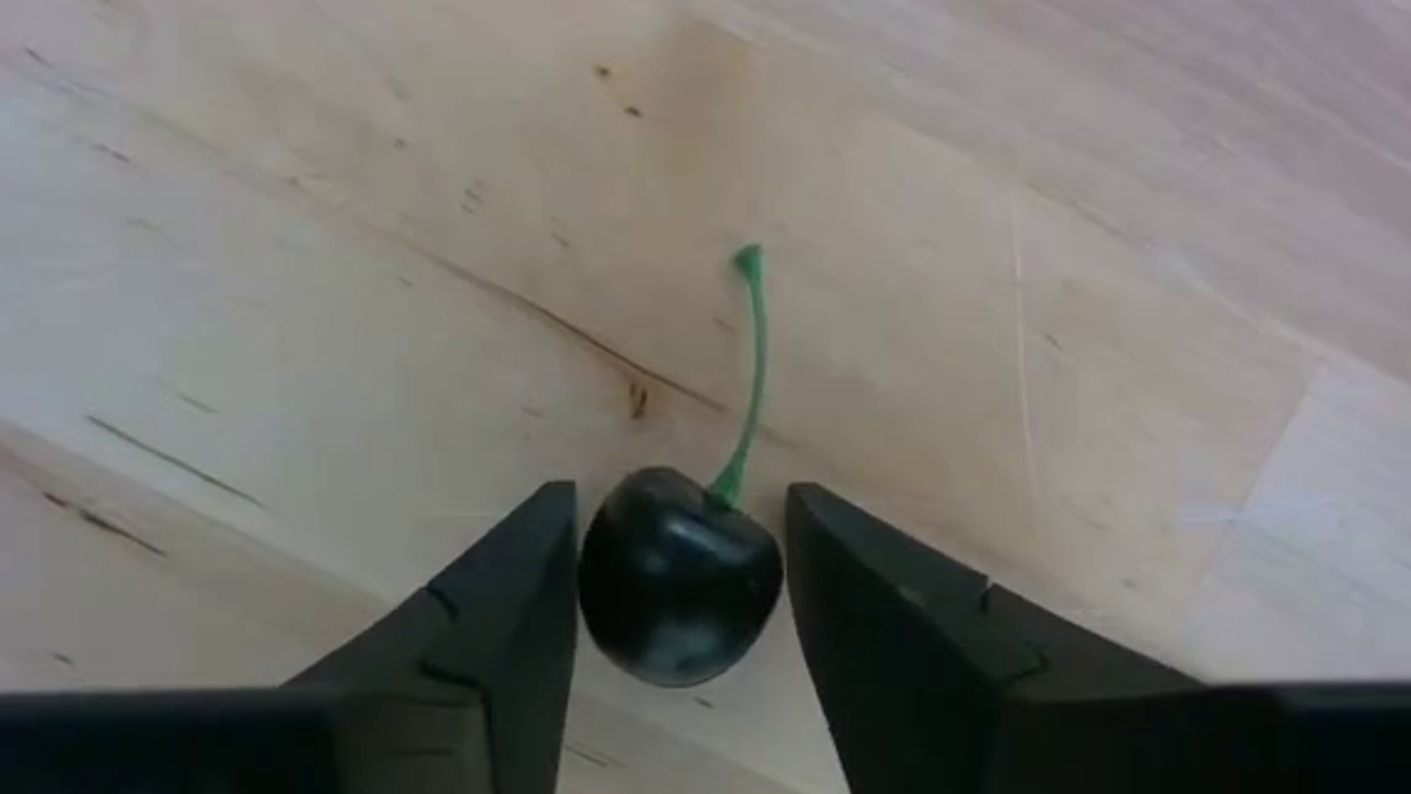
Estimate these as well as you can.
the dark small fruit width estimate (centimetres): 2.4
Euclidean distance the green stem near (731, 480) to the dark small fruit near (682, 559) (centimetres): 1.9
